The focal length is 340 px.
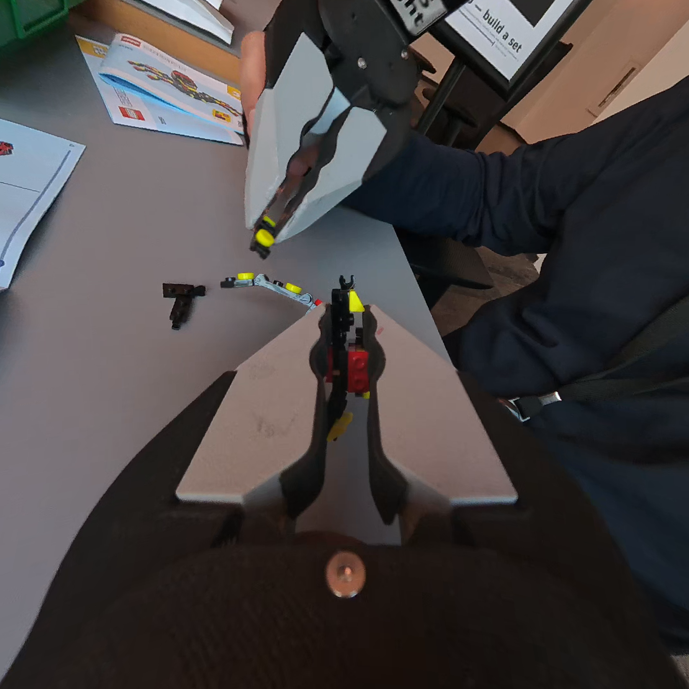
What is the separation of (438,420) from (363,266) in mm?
229

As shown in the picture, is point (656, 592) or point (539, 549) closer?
point (539, 549)

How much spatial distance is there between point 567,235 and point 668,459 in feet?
0.643

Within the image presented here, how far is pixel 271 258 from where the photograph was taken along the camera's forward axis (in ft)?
0.808

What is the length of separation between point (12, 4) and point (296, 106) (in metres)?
0.211

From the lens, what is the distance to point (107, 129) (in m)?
0.247

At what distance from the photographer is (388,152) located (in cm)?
19.7

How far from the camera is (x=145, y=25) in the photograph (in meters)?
0.336

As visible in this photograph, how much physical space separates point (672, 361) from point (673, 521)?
0.337 ft

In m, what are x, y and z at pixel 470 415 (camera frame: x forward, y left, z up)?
(0.081, -0.031, -0.017)

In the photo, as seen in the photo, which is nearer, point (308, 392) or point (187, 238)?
point (308, 392)

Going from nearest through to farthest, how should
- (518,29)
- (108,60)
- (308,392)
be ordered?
(308,392), (108,60), (518,29)

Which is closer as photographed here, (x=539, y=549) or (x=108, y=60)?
(x=539, y=549)

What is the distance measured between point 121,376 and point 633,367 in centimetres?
32.6

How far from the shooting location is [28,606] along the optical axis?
107 millimetres

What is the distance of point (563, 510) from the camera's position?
6.2cm

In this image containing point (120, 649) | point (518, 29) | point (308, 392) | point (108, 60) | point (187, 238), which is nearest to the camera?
point (120, 649)

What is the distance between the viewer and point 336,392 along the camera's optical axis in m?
0.137

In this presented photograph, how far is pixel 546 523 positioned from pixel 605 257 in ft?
0.959

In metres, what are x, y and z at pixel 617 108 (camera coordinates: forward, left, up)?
(2.664, -2.224, 1.930)

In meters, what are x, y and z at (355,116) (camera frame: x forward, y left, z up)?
(0.183, -0.007, 0.126)

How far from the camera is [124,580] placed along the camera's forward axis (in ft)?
0.176

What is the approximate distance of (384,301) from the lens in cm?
27.6
